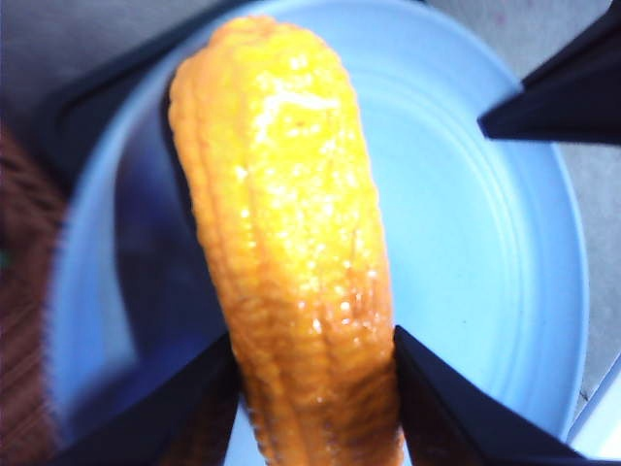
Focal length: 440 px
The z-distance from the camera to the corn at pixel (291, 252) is 8.8cm.
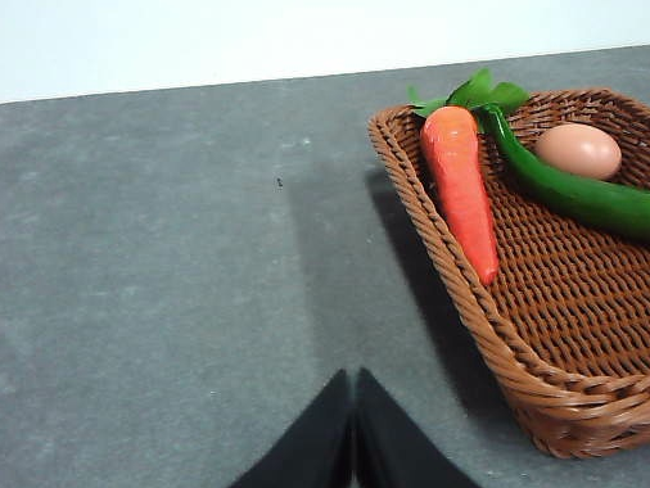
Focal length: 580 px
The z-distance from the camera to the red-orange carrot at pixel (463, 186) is 35.8cm.
